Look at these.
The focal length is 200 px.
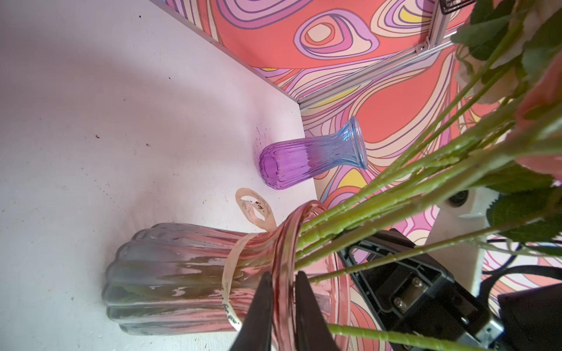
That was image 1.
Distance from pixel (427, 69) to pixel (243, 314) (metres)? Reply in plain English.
As the crow flies, pixel (243, 314) to pixel (427, 69) is 0.785 m.
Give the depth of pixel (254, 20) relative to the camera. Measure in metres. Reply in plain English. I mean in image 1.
The picture puts pixel (254, 20) at a depth of 0.425 m.
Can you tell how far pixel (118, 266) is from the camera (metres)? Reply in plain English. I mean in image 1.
The distance from the camera to pixel (118, 266) is 0.192 m.
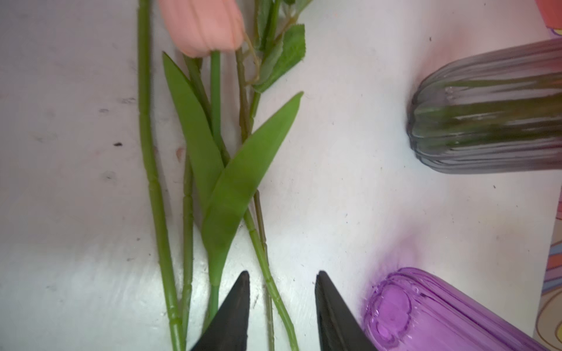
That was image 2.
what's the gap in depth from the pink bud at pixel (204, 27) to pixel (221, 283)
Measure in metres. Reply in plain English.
Pixel (221, 283) is farther from the camera than the pink bud at pixel (204, 27) by 0.048 m.
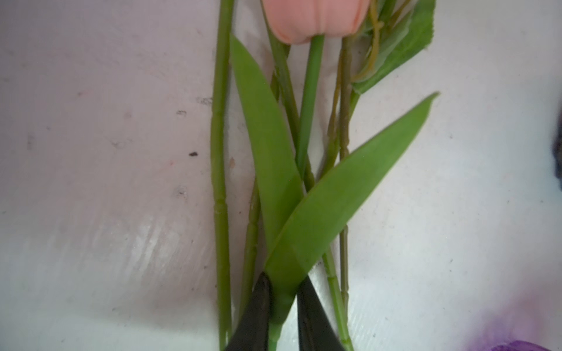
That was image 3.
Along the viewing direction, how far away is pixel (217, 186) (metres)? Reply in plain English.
The picture puts pixel (217, 186) at a depth of 0.087 m.
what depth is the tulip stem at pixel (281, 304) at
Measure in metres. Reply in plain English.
The scene depth at the tulip stem at pixel (281, 304) is 0.077 m.
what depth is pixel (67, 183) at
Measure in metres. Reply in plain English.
The z-distance from the camera to pixel (67, 183) is 0.075 m.
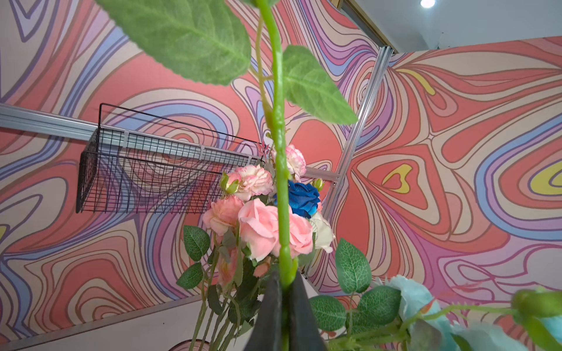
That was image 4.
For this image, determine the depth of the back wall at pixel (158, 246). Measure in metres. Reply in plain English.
The camera sees the back wall at pixel (158, 246) at a depth of 0.549 m.
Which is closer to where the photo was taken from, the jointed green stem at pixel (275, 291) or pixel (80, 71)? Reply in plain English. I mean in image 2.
Looking at the jointed green stem at pixel (275, 291) and pixel (80, 71), what sits nearer the lens is pixel (80, 71).
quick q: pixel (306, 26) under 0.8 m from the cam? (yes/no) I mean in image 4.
yes
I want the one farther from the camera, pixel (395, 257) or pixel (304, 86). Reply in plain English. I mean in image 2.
In terms of distance to the camera, between pixel (395, 257) and pixel (304, 86) the larger belongs to pixel (395, 257).
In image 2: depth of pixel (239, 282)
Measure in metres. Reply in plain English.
The distance from the camera to pixel (239, 282) is 0.085 m.
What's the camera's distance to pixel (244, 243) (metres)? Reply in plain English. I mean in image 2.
The scene depth at pixel (244, 243) is 0.137 m.
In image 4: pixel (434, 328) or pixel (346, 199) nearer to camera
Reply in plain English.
Between pixel (434, 328) and pixel (346, 199), the one that comes first in depth is pixel (434, 328).
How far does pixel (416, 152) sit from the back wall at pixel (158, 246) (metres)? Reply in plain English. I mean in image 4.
The back wall at pixel (158, 246) and pixel (416, 152) sit about 0.833 m from each other.
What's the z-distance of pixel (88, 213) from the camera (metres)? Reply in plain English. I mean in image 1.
Measured from the camera, pixel (88, 213) is 0.194 m away.
